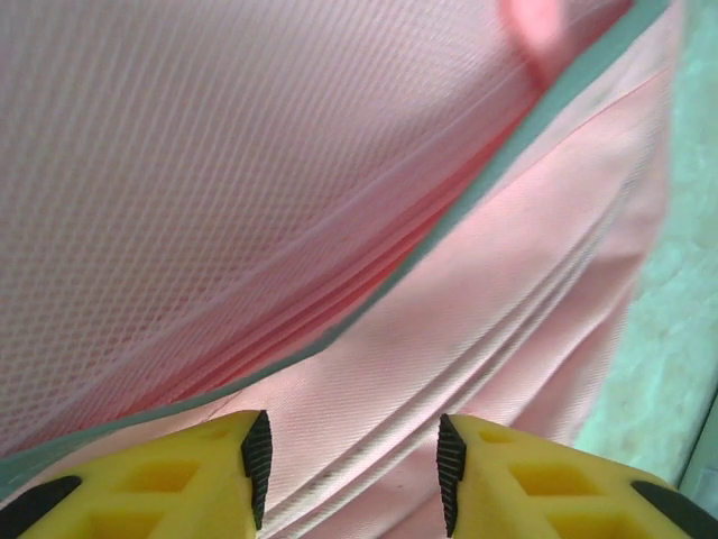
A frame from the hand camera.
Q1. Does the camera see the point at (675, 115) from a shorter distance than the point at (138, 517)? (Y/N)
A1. N.

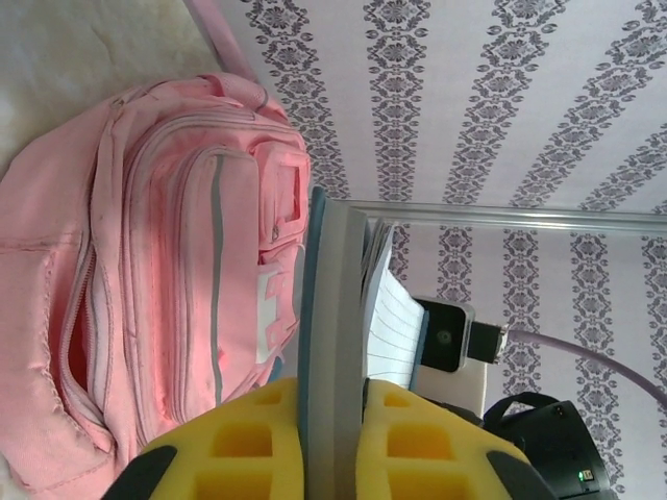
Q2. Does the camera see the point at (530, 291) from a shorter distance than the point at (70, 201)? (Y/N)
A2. N.

